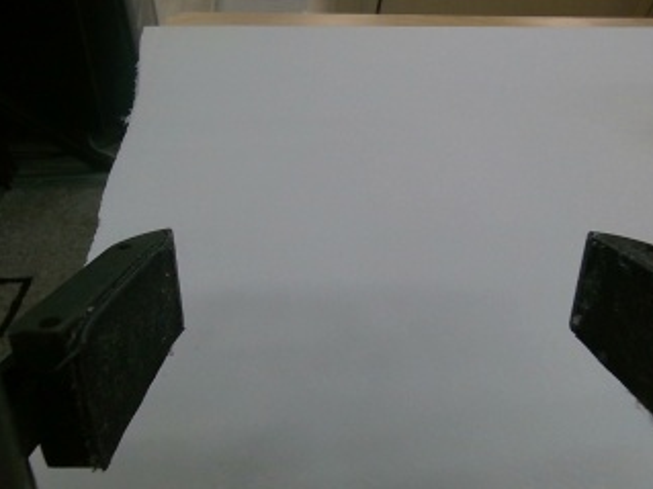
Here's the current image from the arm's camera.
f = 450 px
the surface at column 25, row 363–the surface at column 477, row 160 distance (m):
0.24
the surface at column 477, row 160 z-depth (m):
0.26
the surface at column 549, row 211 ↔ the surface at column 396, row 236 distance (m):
0.08
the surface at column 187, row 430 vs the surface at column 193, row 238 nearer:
surface at column 187, row 430
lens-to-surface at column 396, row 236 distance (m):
0.21
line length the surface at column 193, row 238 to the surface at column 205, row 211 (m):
0.02
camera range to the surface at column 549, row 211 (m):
0.23
